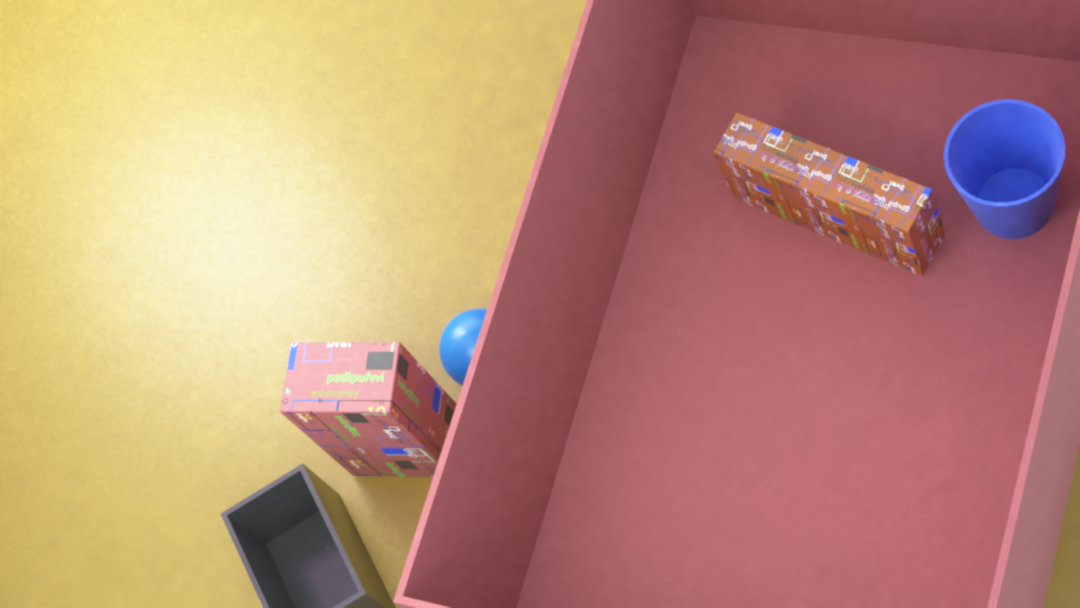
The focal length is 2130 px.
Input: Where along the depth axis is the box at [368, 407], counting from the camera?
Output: about 5.3 ft
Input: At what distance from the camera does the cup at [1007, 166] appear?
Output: about 5.6 ft
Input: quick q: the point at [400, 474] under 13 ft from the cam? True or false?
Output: true
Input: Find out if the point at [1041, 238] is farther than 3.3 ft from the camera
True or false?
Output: true
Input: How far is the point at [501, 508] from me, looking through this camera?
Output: about 5.3 ft
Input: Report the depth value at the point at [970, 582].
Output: about 5.2 ft
